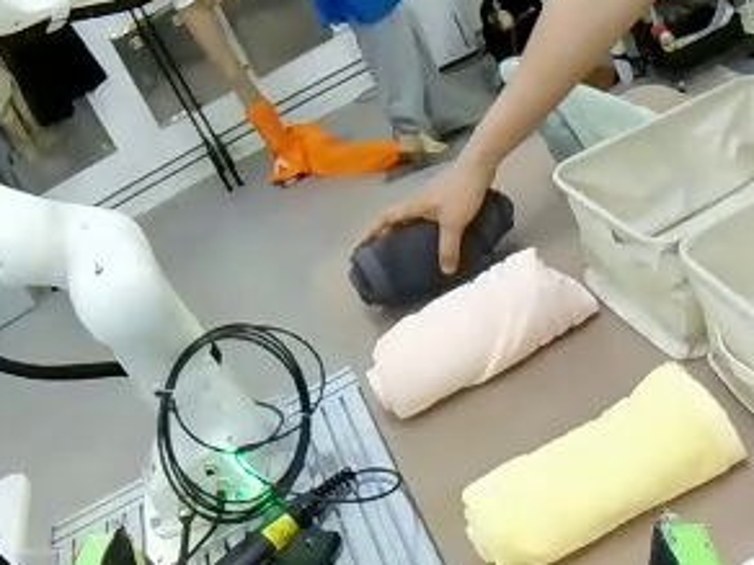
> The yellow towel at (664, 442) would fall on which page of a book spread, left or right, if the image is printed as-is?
right
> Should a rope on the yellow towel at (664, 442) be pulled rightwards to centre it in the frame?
no
